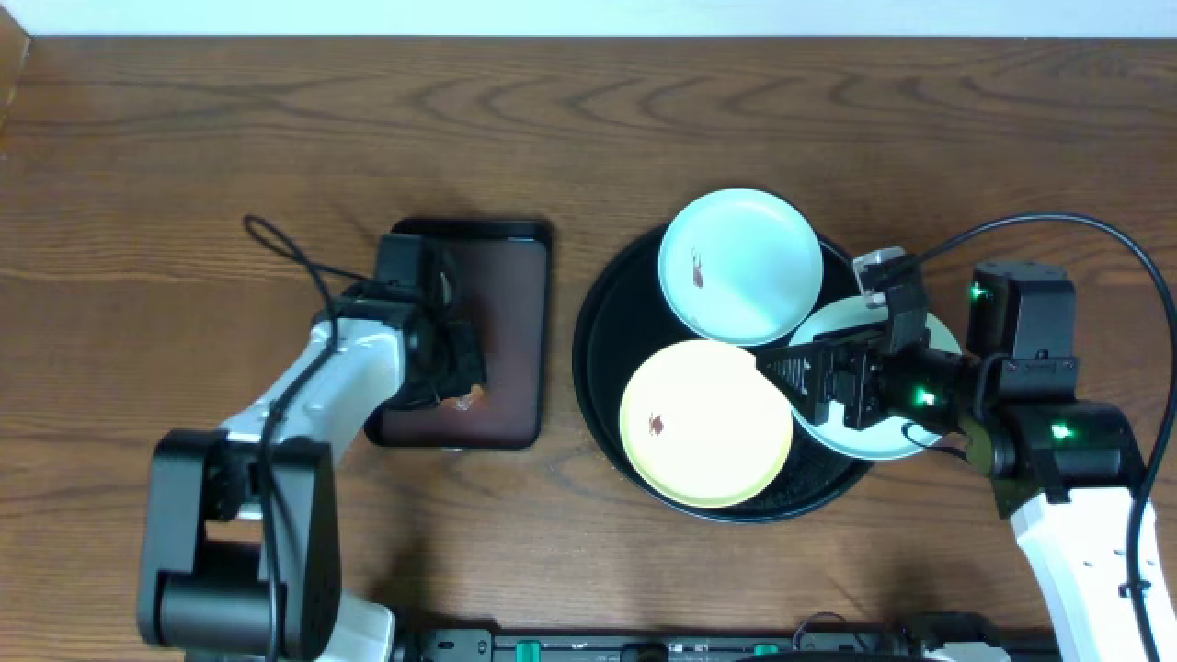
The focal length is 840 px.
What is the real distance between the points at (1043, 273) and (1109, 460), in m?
0.133
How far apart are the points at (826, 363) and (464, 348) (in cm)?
36.1
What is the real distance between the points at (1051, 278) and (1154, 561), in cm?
18.1
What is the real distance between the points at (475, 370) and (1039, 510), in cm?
50.4
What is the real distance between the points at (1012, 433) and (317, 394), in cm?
43.1
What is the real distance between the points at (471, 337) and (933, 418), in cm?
42.9
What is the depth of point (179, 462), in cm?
45.3
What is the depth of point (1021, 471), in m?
0.503
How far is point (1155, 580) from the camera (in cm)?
45.8
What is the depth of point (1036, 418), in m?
0.509
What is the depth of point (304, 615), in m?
0.451
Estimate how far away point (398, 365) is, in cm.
63.0
